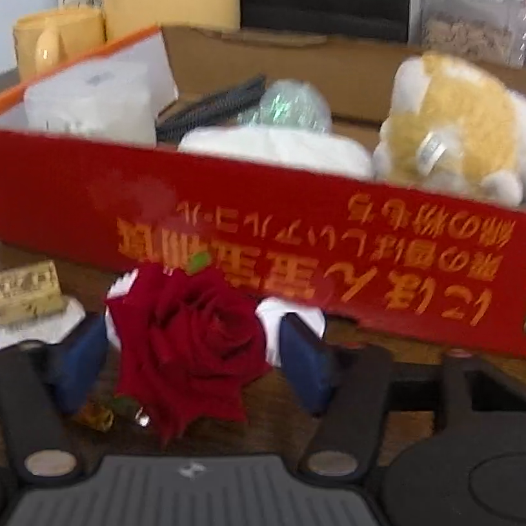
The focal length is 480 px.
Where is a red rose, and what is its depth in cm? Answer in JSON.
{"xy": [191, 335], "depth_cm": 14.4}
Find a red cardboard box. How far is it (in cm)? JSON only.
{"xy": [413, 263], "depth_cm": 15.7}
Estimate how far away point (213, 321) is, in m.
0.146
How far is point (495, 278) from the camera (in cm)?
14.6
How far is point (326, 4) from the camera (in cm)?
47.6
